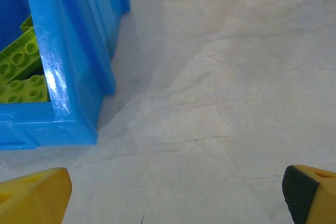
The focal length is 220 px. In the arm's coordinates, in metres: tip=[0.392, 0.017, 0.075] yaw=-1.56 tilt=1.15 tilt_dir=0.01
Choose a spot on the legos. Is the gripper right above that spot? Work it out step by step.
Legos: pixel (22, 63)
Going straight down, the gripper lands at: (179, 211)
Gap right in the image ≈ -0.143 m
Gap up in the image ≈ 0.120 m
Image right, in the arm's axes = (cos(yaw), sin(yaw)) = (cos(-1.56), sin(-1.56)) = (0.011, -1.000)
Image up, in the arm's axes = (-sin(yaw), cos(yaw)) = (1.000, 0.011)
Move = gap right × image right + gap up × image up = -0.143 × (0.011, -1.000) + 0.120 × (1.000, 0.011) = (0.118, 0.144) m
New position = tip + move = (0.392, 0.017) + (0.118, 0.144) = (0.510, 0.161) m
Length of the move = √(0.118² + 0.144²) = 0.186 m
Lined up (within 0.02 m)? 0.186 ≥ 0.02, so no
